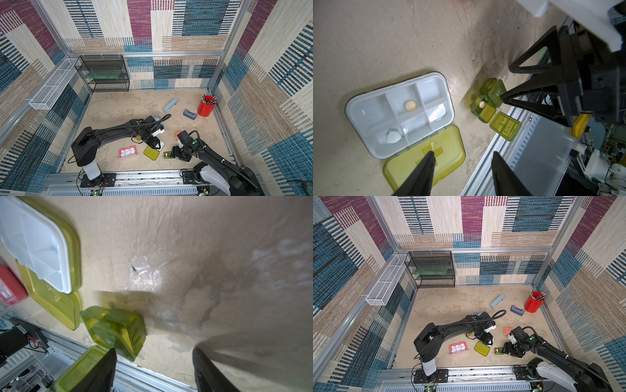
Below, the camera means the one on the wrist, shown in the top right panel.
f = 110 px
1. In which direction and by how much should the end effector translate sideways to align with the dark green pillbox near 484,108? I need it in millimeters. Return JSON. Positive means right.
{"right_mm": 31}
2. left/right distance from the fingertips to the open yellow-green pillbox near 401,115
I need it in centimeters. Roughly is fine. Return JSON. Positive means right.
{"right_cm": -7}
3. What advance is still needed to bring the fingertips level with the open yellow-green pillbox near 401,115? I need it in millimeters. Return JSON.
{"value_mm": 36}
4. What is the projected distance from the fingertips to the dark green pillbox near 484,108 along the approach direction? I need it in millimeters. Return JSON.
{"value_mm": 81}
